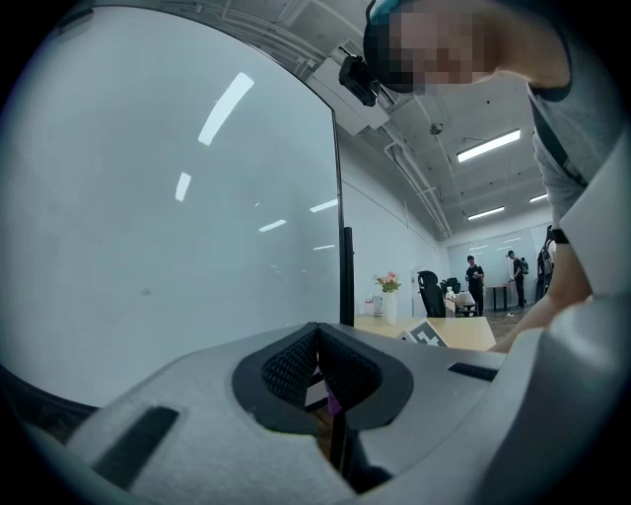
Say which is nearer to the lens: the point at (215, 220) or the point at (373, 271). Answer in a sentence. Comparing how far the point at (215, 220) and the point at (373, 271) are from the camera, the nearer is the point at (215, 220).
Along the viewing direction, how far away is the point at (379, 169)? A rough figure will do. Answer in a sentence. Seen from the camera, the point at (379, 169) lies at a depth of 231 cm.
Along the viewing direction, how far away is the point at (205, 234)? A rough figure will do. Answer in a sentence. The point at (205, 234) has a depth from the camera of 16 cm.
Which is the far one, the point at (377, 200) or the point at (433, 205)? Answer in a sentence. Measured from the camera, the farther of the point at (377, 200) and the point at (433, 205) is the point at (433, 205).
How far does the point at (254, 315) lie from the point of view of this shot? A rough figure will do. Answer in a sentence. The distance from the camera to the point at (254, 315) is 18 cm.
